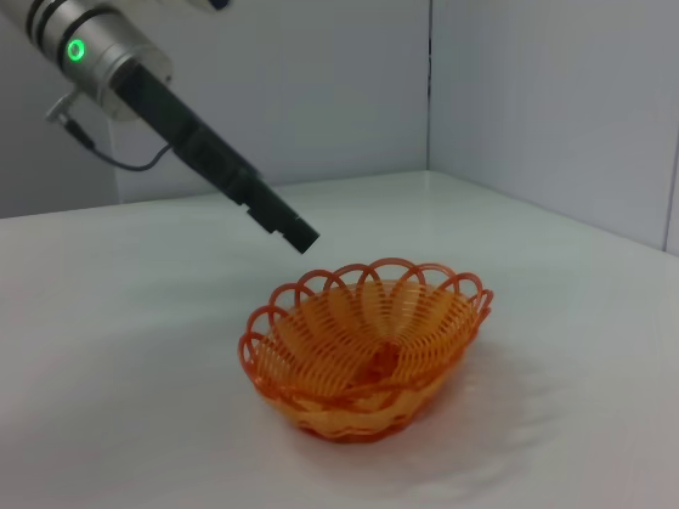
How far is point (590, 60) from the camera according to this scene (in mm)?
684

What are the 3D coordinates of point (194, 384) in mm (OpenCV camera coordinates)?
(-85, 77, 433)

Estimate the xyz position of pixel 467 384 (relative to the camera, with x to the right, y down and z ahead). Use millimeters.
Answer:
(74, 75, 425)

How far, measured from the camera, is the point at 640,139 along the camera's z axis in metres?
0.64

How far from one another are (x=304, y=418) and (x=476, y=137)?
0.59 m

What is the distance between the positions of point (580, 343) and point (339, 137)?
51.9cm

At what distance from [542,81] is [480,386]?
0.43 meters

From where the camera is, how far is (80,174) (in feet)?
3.41

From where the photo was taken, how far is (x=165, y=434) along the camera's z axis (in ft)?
1.26

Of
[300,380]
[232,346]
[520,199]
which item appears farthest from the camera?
[520,199]

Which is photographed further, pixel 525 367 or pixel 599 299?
pixel 599 299

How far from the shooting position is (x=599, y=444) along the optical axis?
1.203ft

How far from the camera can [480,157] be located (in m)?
0.87

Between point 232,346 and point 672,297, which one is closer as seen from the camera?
point 232,346

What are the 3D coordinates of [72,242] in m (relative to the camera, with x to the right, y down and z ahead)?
(-0.255, -0.012, 0.708)

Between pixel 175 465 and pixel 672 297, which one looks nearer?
pixel 175 465

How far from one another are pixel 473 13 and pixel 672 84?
297 millimetres

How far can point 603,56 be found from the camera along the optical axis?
0.67 m

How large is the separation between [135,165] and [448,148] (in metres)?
0.38

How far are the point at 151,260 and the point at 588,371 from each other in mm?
385

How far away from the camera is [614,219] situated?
68.9 centimetres

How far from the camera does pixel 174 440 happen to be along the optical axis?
1.242 ft

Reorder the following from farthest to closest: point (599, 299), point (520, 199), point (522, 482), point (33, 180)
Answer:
point (33, 180)
point (520, 199)
point (599, 299)
point (522, 482)
